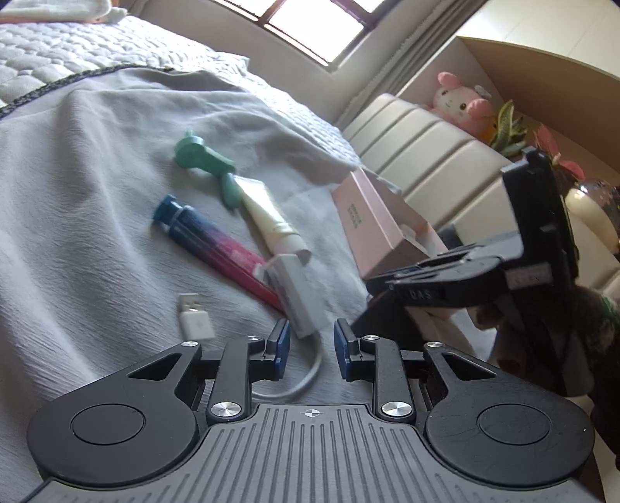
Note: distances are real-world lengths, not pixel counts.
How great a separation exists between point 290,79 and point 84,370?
7.533ft

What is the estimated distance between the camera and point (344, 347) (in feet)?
0.36

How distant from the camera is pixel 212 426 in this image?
0.05 meters

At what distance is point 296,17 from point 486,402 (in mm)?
2428

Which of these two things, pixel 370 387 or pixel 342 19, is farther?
pixel 342 19

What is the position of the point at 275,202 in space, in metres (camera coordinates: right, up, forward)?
(-0.036, 0.054, 0.293)

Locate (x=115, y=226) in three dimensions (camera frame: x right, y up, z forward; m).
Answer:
(-0.111, 0.016, 0.138)

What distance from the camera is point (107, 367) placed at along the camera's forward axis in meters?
0.09

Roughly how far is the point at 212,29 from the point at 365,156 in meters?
1.62

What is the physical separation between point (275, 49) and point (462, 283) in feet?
7.36

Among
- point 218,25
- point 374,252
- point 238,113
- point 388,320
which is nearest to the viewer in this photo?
point 388,320

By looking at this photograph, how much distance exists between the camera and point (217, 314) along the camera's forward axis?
158 millimetres

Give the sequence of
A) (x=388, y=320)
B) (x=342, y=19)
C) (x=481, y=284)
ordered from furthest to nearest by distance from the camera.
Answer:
(x=342, y=19) > (x=388, y=320) > (x=481, y=284)

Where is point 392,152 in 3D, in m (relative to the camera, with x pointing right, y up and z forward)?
(0.295, 0.370, 0.971)

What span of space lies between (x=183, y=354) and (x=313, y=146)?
46.4 cm

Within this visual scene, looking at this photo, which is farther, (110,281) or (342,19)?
(342,19)

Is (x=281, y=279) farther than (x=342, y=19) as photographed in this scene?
No

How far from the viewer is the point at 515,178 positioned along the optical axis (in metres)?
0.12

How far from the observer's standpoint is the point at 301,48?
180.2cm

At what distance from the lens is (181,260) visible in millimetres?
167

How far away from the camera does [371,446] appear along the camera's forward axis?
49 millimetres

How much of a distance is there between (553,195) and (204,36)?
2316 millimetres

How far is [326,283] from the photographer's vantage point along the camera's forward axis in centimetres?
26.8
